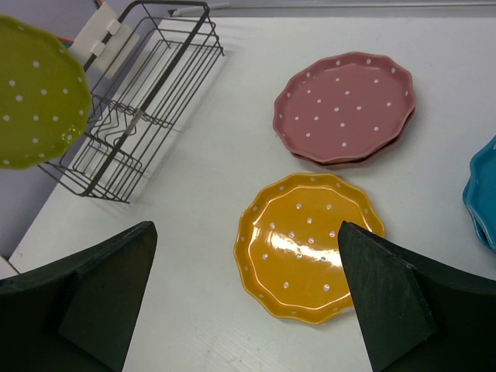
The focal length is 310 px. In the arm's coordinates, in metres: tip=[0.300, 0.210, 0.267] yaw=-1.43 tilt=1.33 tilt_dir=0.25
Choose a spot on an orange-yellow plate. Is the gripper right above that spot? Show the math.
Orange-yellow plate: pixel (310, 245)
Where the gripper would land: (334, 289)
Offset right in the image ≈ -0.025 m
Offset up in the image ≈ 0.056 m
Image right, in the arm's axes = (cos(yaw), sin(yaw)) = (cos(-1.43), sin(-1.43)) = (0.140, -0.990)
Image up, in the arm's axes = (-sin(yaw), cos(yaw)) = (0.990, 0.140)
Move = offset right · image right + offset up · image up = -0.025 · (0.140, -0.990) + 0.056 · (0.990, 0.140) = (0.052, 0.033) m
Target = tip + move = (0.300, 0.210) + (0.052, 0.033) = (0.352, 0.243) m
Length of the move = √(0.052² + 0.033²) = 0.062 m
Lined up (within 0.02 m)? 0.062 ≥ 0.02, so no
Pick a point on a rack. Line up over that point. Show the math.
Rack: pixel (147, 101)
Where the gripper would land: (334, 289)
Offset right in the image ≈ -0.248 m
Offset up in the image ≈ 0.293 m
Image right, in the arm's axes = (cos(yaw), sin(yaw)) = (cos(-1.43), sin(-1.43)) = (0.140, -0.990)
Image up, in the arm's axes = (-sin(yaw), cos(yaw)) = (0.990, 0.140)
Move = offset right · image right + offset up · image up = -0.248 · (0.140, -0.990) + 0.293 · (0.990, 0.140) = (0.255, 0.287) m
Target = tip + move = (0.300, 0.210) + (0.255, 0.287) = (0.555, 0.497) m
Length of the move = √(0.255² + 0.287²) = 0.384 m
Lined up to begin with (within 0.02 m)? 0.384 ≥ 0.02, so no
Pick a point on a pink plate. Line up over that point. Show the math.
Pink plate: pixel (345, 105)
Where the gripper would land: (334, 289)
Offset right in the image ≈ 0.047 m
Offset up in the image ≈ 0.253 m
Image right, in the arm's axes = (cos(yaw), sin(yaw)) = (cos(-1.43), sin(-1.43)) = (0.140, -0.990)
Image up, in the arm's axes = (-sin(yaw), cos(yaw)) = (0.990, 0.140)
Move = offset right · image right + offset up · image up = 0.047 · (0.140, -0.990) + 0.253 · (0.990, 0.140) = (0.257, -0.011) m
Target = tip + move = (0.300, 0.210) + (0.257, -0.011) = (0.557, 0.199) m
Length of the move = √(0.257² + (-0.011)²) = 0.257 m
Lined up to begin with (within 0.02 m)? 0.257 ≥ 0.02, so no
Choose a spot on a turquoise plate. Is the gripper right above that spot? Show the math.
Turquoise plate: pixel (482, 193)
Where the gripper would land: (334, 289)
Offset right in the image ≈ 0.166 m
Offset up in the image ≈ 0.083 m
Image right, in the arm's axes = (cos(yaw), sin(yaw)) = (cos(-1.43), sin(-1.43)) = (0.140, -0.990)
Image up, in the arm's axes = (-sin(yaw), cos(yaw)) = (0.990, 0.140)
Move = offset right · image right + offset up · image up = 0.166 · (0.140, -0.990) + 0.083 · (0.990, 0.140) = (0.105, -0.153) m
Target = tip + move = (0.300, 0.210) + (0.105, -0.153) = (0.405, 0.057) m
Length of the move = √(0.105² + (-0.153)²) = 0.186 m
Lined up (within 0.02 m)? 0.186 ≥ 0.02, so no
